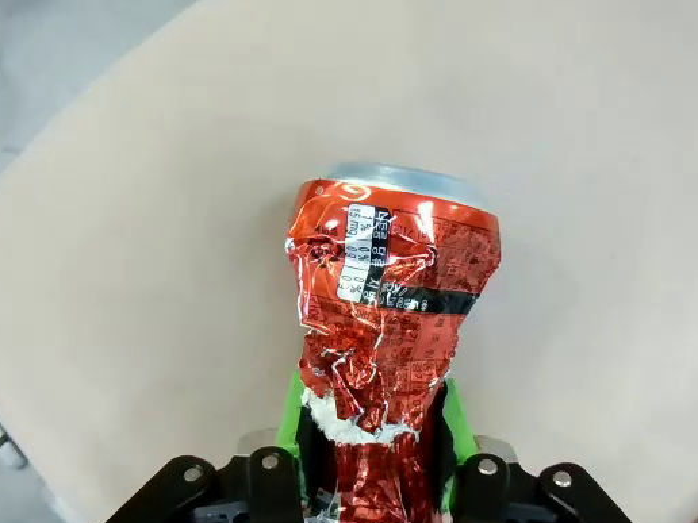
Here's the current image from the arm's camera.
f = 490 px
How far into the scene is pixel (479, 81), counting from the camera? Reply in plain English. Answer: The photo places pixel (479, 81) at a depth of 15.7 cm.
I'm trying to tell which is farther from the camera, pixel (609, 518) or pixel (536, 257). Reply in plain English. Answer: Of the two, pixel (609, 518) and pixel (536, 257), the farther is pixel (536, 257).
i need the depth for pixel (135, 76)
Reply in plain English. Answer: From the lens, pixel (135, 76) is about 15.7 cm away.
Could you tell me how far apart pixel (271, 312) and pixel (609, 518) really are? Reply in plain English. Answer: From pixel (271, 312) to pixel (609, 518) it is 12.1 cm.
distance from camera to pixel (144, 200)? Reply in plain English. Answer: Relative to the camera, pixel (144, 200) sits at a depth of 16.0 cm.
